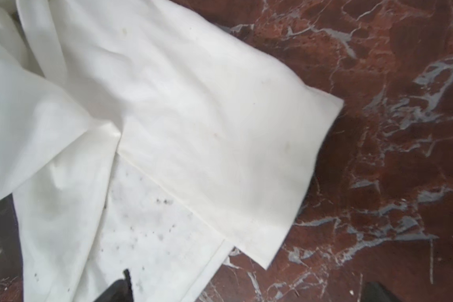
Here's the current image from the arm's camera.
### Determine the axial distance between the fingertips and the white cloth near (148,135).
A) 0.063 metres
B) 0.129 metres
B

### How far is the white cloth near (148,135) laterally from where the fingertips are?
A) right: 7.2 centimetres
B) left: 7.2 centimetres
B

